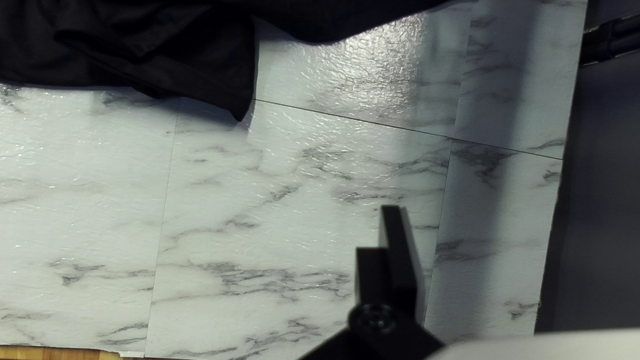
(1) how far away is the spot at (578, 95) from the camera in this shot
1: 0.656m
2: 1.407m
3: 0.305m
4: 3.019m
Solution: 1
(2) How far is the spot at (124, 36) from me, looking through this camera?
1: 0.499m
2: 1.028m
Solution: 1
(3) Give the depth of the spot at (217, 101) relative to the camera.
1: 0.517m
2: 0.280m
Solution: 1
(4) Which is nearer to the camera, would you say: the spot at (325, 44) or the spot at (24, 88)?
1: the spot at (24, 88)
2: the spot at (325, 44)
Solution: 1
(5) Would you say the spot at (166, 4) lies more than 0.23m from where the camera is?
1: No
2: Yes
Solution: 2
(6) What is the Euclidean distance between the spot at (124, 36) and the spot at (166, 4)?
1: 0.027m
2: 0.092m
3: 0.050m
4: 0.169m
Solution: 3
